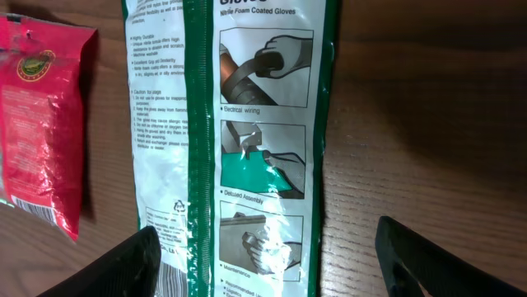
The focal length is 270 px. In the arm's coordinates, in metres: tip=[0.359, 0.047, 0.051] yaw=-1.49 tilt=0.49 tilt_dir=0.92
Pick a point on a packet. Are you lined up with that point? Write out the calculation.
Packet: pixel (41, 44)
Spot straight below the gripper: (293, 206)
Offset right in the picture: about -0.187 m
Offset up in the picture: about 0.095 m
Picture right, in the arm's axes = (cos(yaw), sin(yaw)) = (cos(-1.49), sin(-1.49)) = (0.081, -0.997)
Picture up, in the arm's axes = (-sin(yaw), cos(yaw)) = (0.997, 0.081)
Move = offset right * picture right + offset up * picture up = -0.187 * (0.081, -0.997) + 0.095 * (0.997, 0.081) = (0.080, 0.194) m
Goal = tip + move = (0.359, 0.047) + (0.080, 0.194) = (0.439, 0.241) m
Length of the move = sqrt(0.080^2 + 0.194^2) = 0.210 m
Lined up (within 0.02 m)? 0.210 >= 0.02, so no
